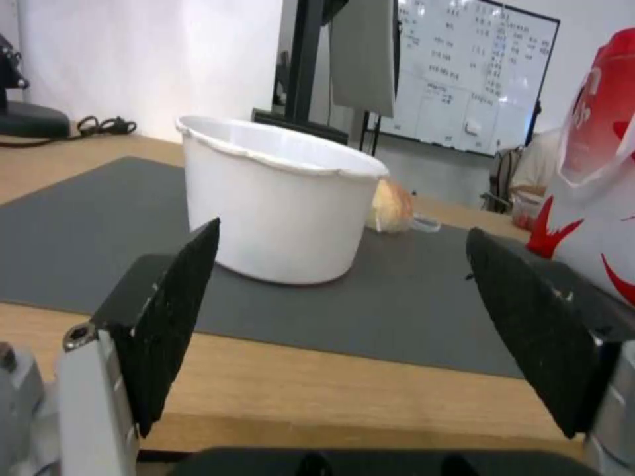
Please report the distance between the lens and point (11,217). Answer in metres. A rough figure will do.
Around 0.30 metres.

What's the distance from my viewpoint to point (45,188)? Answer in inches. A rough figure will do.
Around 15 inches.

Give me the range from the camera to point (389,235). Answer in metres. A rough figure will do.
Around 0.51 metres.

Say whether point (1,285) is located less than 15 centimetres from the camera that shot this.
Nope.

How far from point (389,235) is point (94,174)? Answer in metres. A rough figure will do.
Around 0.44 metres.

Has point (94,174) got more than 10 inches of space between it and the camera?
Yep.

